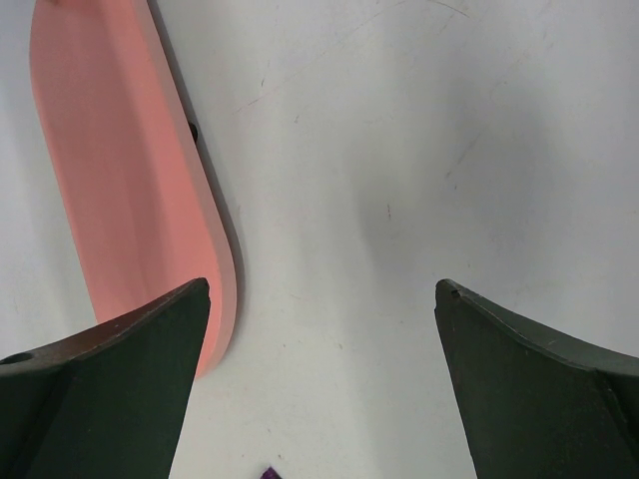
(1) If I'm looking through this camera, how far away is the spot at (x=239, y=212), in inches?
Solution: The camera is 11.4 inches from the spot at (x=239, y=212).
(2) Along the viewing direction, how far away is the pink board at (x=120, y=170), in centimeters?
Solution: 32.1 centimeters.
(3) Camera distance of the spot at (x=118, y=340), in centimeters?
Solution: Roughly 8.7 centimeters from the viewpoint.
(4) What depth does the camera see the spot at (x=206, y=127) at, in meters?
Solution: It's about 0.300 meters away.
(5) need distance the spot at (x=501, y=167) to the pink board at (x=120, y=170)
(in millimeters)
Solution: My estimate is 288 millimeters.
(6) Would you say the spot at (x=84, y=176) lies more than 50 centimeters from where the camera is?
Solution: no
